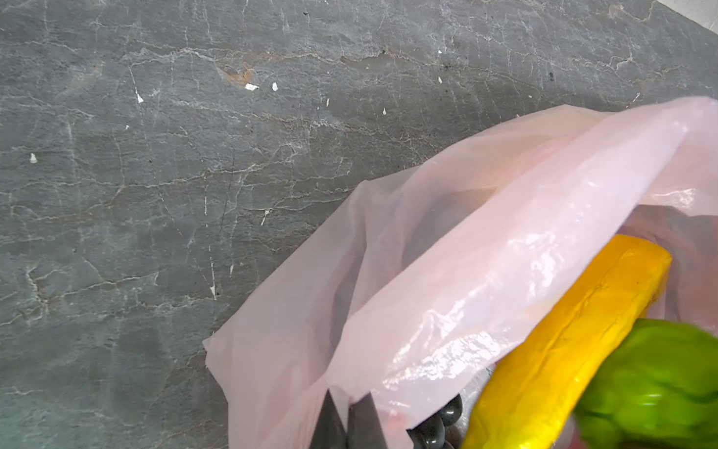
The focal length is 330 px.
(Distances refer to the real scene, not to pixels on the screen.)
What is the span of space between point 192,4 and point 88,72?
0.230 feet

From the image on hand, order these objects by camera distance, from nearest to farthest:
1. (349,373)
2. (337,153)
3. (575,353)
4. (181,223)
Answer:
(349,373), (575,353), (181,223), (337,153)

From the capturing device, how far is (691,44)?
40.0 centimetres

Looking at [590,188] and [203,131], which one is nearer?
[590,188]

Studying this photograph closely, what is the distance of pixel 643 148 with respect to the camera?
4.26 inches

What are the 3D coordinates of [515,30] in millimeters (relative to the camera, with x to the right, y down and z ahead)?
(137, -159, 293)

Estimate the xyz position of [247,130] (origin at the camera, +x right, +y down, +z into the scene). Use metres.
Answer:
(-0.064, -0.050, 0.186)

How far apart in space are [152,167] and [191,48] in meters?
0.07

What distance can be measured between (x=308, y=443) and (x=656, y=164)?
13.3cm

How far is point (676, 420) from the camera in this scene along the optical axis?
4.82 inches

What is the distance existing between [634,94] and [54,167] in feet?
1.52

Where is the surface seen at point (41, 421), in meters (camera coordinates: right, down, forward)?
(-0.127, 0.074, 0.128)

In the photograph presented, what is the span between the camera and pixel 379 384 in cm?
8.9

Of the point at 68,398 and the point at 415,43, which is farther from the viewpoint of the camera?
the point at 415,43

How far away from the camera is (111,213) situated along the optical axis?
15.3 cm

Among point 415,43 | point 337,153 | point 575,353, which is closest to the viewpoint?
point 575,353

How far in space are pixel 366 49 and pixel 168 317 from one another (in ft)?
0.65

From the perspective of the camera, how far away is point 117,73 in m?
0.17

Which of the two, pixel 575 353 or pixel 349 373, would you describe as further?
pixel 575 353

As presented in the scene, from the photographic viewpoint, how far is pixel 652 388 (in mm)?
127

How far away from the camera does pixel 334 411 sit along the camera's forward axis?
78 mm

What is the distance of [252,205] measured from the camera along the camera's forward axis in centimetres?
17.7

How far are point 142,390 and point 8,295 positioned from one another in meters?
0.07
